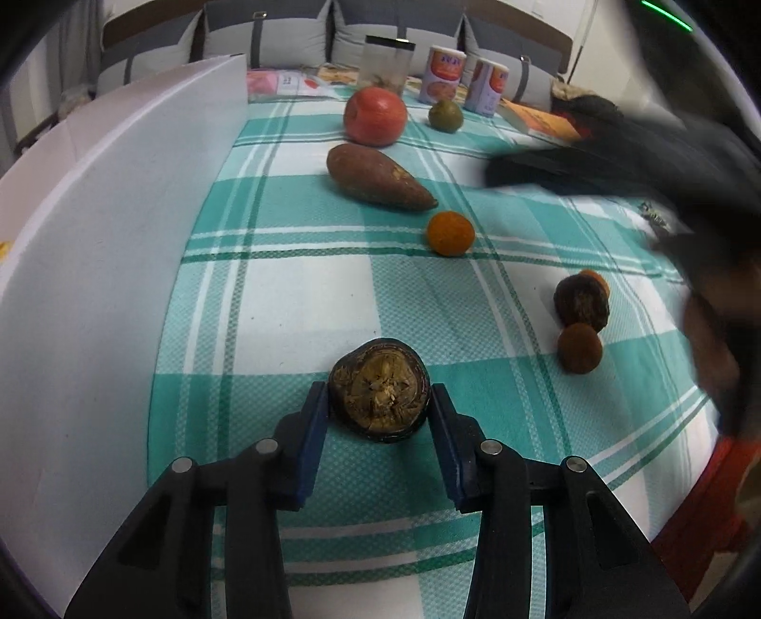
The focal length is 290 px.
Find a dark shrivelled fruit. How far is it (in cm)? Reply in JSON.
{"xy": [379, 385], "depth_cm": 10.4}
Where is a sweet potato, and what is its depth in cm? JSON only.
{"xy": [365, 174], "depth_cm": 19.3}
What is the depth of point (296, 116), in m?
0.313
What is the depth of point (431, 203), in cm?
20.2
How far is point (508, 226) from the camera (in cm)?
22.7
